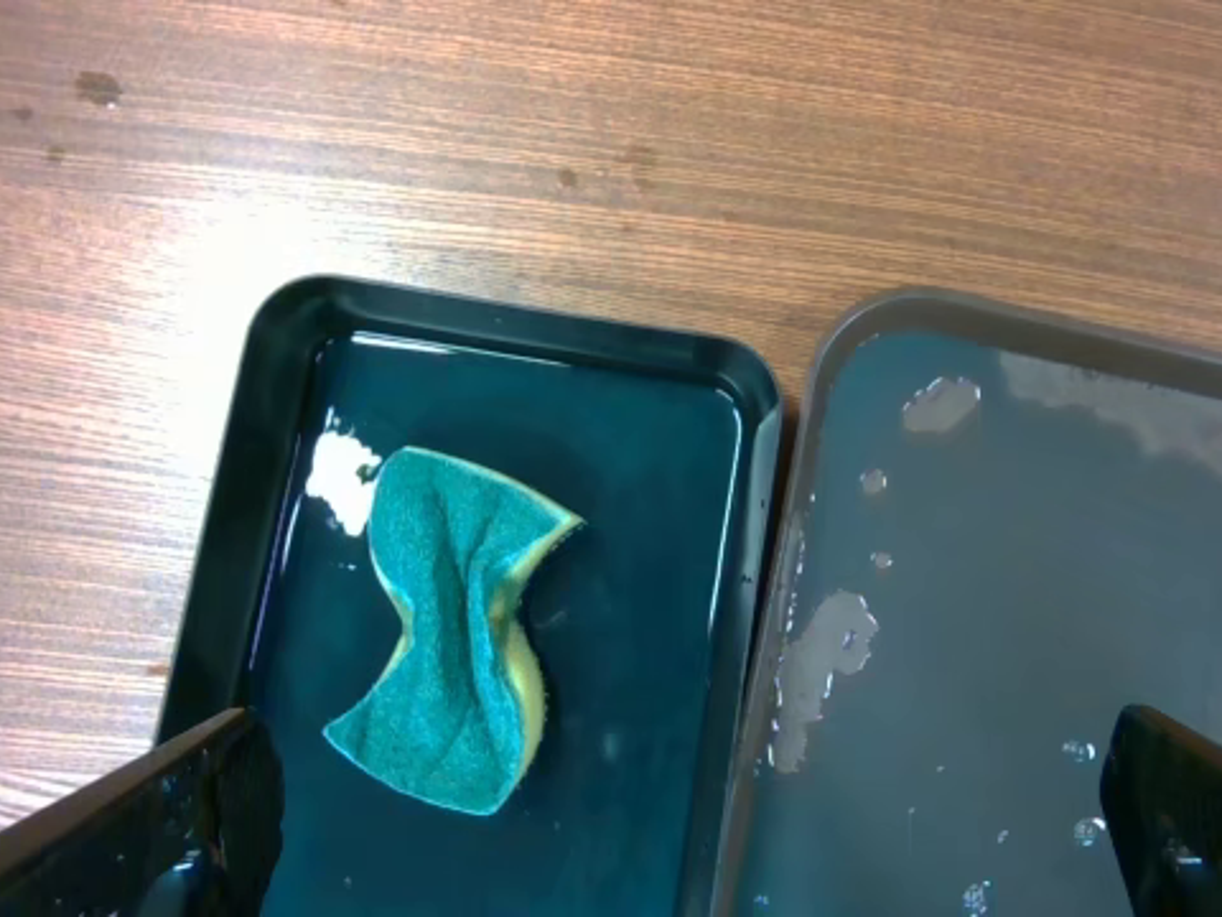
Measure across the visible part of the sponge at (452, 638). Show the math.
Actual size ~ 11.2 cm
Edge pixels: (419, 797), (487, 471)
Size in the image = sqrt((487 - 419)**2 + (797 - 471)**2) = 333 px
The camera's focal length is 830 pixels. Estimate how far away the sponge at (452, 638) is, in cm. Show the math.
Depth = focal length * actual size / size in the image = 830 * 11.2 / 333 = 27.9 cm
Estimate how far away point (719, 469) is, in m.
0.324
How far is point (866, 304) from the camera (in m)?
0.325
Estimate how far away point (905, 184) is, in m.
0.348
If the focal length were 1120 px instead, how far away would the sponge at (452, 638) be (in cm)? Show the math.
Depth = focal length * actual size / size in the image = 1120 * 11.2 / 333 = 37.7 cm
